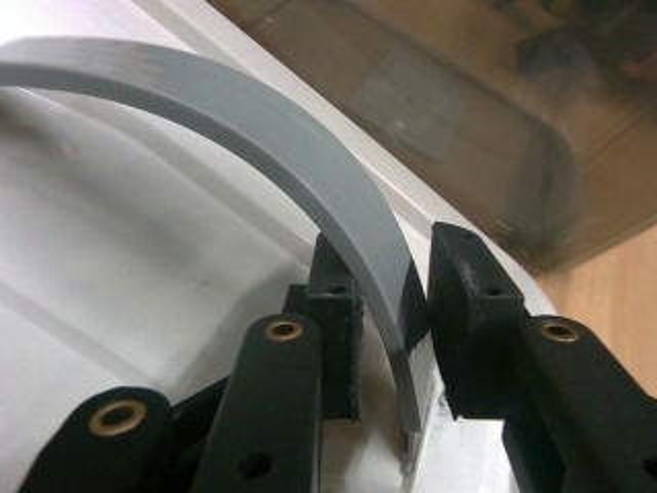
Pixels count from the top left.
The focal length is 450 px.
Which one's nearer, the surface at column 269, row 420 or the surface at column 584, row 239?
The surface at column 269, row 420
How far is the surface at column 584, row 239 located from the surface at column 3, row 284? No need to be exact.
Around 20 cm
From where the camera stands, is the surface at column 161, row 194 or the surface at column 97, row 280 closer?
The surface at column 97, row 280
What depth would a depth sensor at the camera report for the surface at column 493, row 461? No need to be exact.
Around 12 cm
If I'm looking through this camera, how far away is the surface at column 3, row 284? No need to be exact.
Around 10 cm
camera to the surface at column 122, row 241 distance pls
No need to be exact.
Around 12 cm
How far are the surface at column 493, row 461 and the surface at column 97, row 280 from each other? No need to be exact.
Around 11 cm
